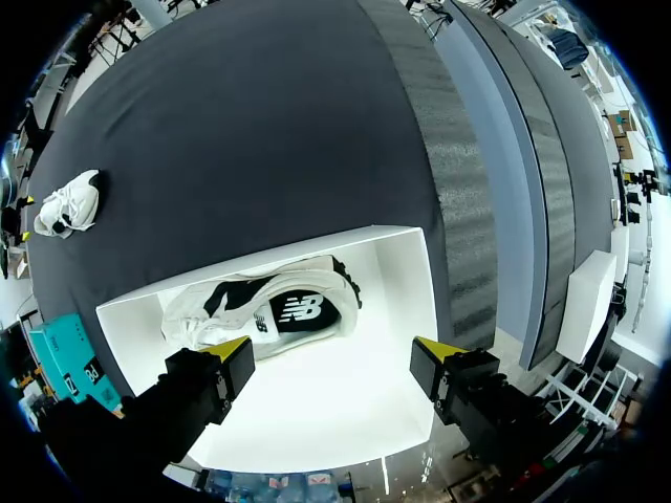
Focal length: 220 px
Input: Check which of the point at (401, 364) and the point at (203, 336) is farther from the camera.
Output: point at (401, 364)
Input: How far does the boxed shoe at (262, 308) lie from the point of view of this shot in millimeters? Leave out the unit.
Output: 228
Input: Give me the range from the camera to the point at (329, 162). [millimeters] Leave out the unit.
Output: 287
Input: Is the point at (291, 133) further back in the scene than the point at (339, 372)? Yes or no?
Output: no
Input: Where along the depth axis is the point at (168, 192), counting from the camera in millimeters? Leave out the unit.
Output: 265
